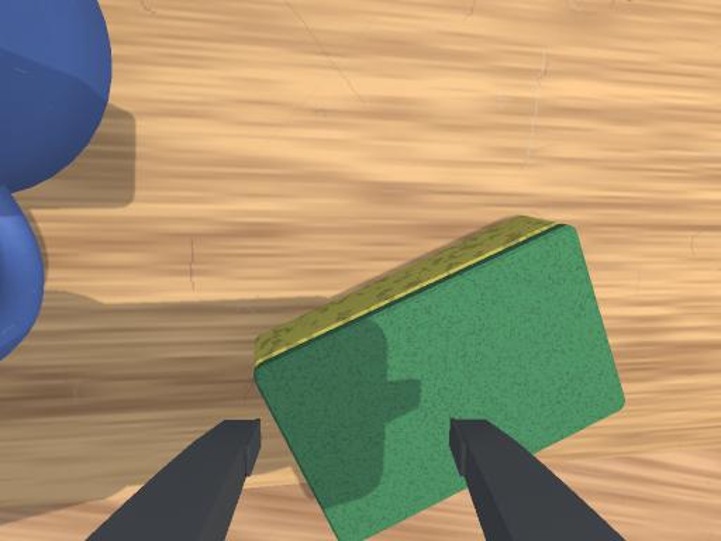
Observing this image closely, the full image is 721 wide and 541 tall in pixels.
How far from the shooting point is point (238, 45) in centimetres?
16.1

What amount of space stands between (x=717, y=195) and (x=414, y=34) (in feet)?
0.462

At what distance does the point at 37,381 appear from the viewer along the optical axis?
17.1cm

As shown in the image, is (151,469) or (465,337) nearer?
(465,337)

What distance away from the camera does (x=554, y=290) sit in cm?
16.4

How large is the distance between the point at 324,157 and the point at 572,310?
0.320 ft

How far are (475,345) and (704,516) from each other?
0.597 feet

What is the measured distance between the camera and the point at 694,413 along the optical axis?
22.8 cm

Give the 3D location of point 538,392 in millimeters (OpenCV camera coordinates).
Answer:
(60, 41, 171)

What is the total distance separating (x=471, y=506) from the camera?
0.717 feet

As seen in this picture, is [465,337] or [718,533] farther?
[718,533]

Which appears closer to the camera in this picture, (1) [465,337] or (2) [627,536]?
(1) [465,337]

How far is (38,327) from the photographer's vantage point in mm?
167

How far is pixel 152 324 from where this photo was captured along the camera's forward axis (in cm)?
17.4

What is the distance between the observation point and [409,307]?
15.6 centimetres

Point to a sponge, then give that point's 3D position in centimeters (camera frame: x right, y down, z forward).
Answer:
(434,364), at (2.4, 3.0, 16.1)

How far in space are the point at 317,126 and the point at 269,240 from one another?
4.2cm

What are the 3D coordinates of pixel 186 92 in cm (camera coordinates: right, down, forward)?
(-5.5, -5.7, 16.1)
